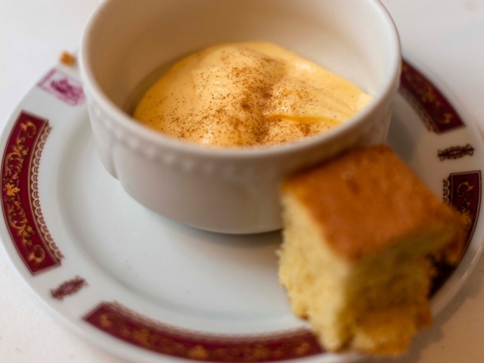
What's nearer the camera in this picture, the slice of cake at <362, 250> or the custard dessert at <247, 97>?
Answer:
the slice of cake
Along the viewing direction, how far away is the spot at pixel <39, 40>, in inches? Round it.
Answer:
13in
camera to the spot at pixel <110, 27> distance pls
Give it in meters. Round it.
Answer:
0.23m
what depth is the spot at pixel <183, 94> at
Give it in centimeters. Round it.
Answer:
25cm
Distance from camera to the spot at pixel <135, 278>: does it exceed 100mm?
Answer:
yes
